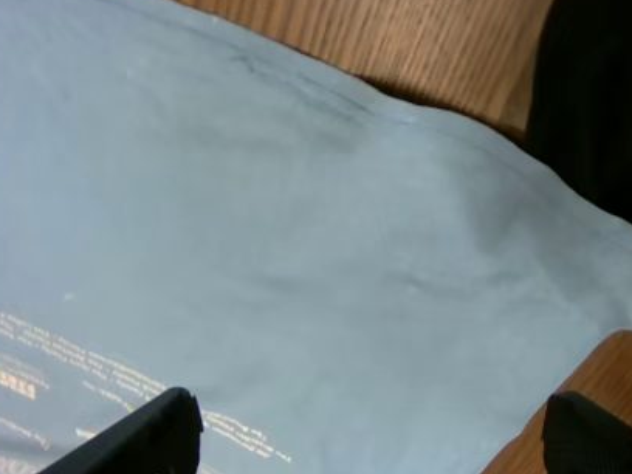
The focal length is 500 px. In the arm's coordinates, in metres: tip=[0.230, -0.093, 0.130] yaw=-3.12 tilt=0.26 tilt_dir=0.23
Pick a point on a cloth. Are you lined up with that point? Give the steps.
Cloth: at (183, 217)
Spot straight below the gripper: (455, 166)
Error right in the image ≈ -0.143 m
Error up in the image ≈ -0.044 m
Image right, in the arm's axes = (cos(yaw), sin(yaw)) = (cos(-3.12), sin(-3.12)) = (-1.000, -0.022)
Image up, in the arm's axes = (-sin(yaw), cos(yaw)) = (0.022, -1.000)
Move = error right × image right + error up × image up = -0.143 × (-1.000, -0.022) + (-0.044) × (0.022, -1.000) = (0.142, 0.047) m
New position = tip + move = (0.230, -0.093) + (0.142, 0.047) = (0.372, -0.046) m
Distance to move = √(0.142² + 0.047²) = 0.150 m
Lined up (within 0.02 m)? 0.150 ≥ 0.02, so no
